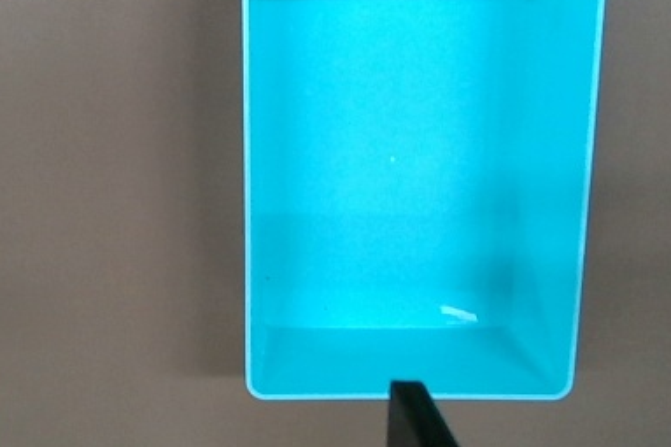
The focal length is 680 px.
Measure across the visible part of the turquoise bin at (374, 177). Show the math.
Real size ≈ 25.8 cm
Endpoints: (244, 177), (591, 177)
Size in the image = 591 - 244 = 347 px
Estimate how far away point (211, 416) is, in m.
0.60
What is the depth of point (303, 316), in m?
0.59
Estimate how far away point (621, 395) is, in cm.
58.8
